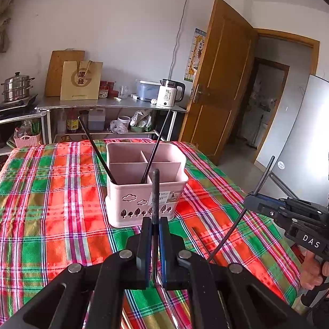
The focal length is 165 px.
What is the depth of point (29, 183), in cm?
34.3
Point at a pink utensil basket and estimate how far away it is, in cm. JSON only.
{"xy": [143, 198], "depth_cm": 29.6}
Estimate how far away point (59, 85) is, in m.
1.074
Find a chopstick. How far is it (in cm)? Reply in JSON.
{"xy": [155, 190], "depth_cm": 12.8}
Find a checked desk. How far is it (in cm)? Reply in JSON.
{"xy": [51, 206], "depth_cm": 31.3}
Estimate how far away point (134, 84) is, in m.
1.416
